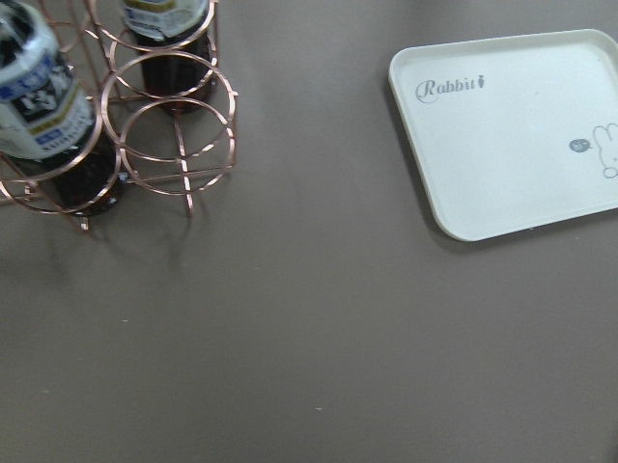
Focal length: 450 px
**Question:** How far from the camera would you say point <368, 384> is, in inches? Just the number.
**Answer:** 13.6

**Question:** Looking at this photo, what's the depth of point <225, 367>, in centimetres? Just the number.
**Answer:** 32.0

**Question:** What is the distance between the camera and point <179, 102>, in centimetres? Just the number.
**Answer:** 35.7

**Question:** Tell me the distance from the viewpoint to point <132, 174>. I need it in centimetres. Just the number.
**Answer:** 31.7

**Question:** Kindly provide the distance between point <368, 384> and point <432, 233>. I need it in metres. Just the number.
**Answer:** 0.142

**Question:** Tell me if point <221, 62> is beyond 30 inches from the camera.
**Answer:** no

